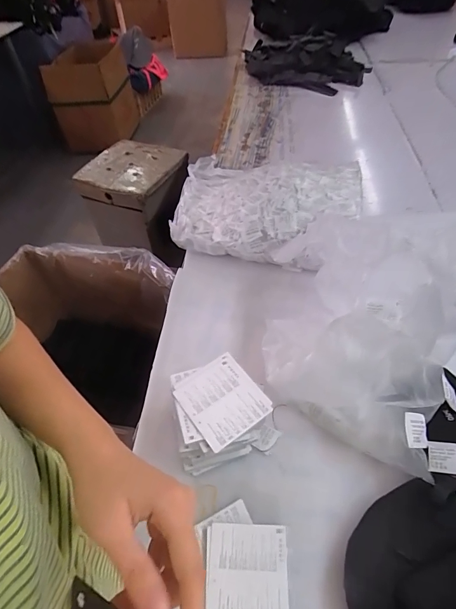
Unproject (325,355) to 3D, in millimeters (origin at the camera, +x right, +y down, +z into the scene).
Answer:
(133, 69, 490)

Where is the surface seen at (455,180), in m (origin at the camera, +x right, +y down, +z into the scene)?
(0.859, -0.467, 1.362)

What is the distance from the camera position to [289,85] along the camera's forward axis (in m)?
1.451

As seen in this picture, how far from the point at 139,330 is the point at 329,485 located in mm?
932

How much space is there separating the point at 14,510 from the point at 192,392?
267 mm

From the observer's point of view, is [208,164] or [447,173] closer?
[208,164]

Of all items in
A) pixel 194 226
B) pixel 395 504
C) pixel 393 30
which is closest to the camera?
pixel 395 504

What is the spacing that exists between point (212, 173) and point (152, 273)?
32.3cm

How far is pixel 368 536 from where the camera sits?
42.1cm

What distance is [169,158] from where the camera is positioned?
5.748 feet

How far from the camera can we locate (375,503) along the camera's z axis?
17.42 inches

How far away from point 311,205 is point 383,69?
1134 millimetres

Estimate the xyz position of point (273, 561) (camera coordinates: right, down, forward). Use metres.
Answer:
(0.053, 0.300, 0.420)

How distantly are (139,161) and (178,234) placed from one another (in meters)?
1.133

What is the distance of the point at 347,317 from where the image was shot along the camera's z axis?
1.428 ft

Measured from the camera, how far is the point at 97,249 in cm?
108.3

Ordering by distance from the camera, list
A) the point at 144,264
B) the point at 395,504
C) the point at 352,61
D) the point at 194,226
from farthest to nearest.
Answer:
the point at 352,61 > the point at 144,264 > the point at 194,226 > the point at 395,504

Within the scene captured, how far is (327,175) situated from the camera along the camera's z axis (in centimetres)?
79.9

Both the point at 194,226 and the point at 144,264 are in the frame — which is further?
the point at 144,264

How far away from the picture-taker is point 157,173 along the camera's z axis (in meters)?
1.601

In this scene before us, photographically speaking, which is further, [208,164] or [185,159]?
[185,159]

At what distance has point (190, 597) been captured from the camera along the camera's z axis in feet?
0.655

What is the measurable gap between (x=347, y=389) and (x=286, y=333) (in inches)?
4.39
